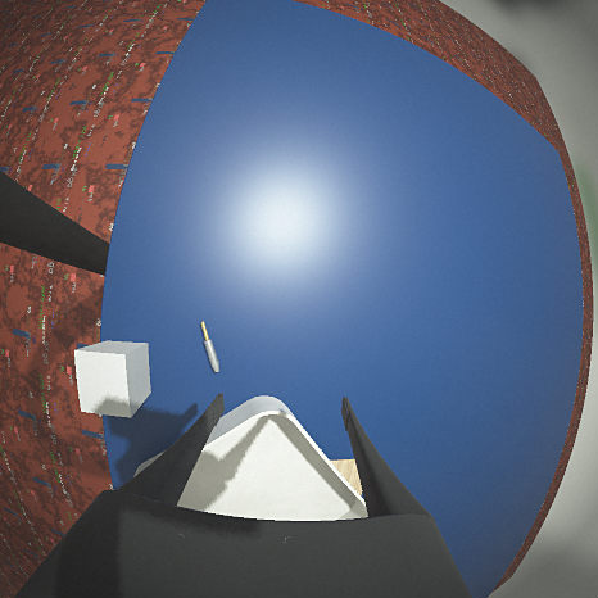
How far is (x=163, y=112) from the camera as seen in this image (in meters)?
0.245

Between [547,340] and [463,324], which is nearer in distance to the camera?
[463,324]

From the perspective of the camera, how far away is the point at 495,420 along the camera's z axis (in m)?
0.375

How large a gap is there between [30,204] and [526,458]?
3.481 feet

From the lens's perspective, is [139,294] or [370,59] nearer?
[139,294]

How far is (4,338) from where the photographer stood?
2.509 ft

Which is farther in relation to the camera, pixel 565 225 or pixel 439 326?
pixel 565 225

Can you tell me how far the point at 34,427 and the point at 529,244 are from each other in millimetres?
1895

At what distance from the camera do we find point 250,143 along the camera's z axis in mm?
274

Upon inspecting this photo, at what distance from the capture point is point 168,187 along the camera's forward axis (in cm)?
24.9

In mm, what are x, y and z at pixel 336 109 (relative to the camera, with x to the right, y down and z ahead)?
(51, -249, 306)

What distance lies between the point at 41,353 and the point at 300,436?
125.6 centimetres

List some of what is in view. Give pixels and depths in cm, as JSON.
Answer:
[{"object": "plug", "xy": [211, 349], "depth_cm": 25.1}, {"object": "tray", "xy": [267, 470], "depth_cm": 26.5}, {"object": "block", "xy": [113, 377], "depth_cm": 17.1}]

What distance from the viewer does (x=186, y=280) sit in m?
0.254

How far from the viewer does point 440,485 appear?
338 millimetres

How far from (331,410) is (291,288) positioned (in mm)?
141

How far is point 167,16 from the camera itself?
3.178 ft

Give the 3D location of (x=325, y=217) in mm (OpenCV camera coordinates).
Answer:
(29, -89, 295)
